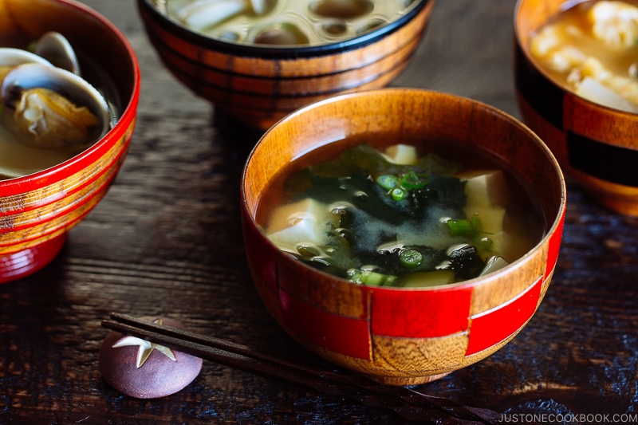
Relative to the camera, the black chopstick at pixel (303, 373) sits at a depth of 0.389 metres.
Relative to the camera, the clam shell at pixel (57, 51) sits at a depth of 0.470 metres.
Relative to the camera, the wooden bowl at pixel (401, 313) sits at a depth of 0.349 metres.
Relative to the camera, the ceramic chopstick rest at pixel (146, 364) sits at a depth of 0.397 metres.
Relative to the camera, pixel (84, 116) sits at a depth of 0.445 metres.
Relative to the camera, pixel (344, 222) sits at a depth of 0.408 metres.
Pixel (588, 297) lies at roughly 0.442 metres from the camera.
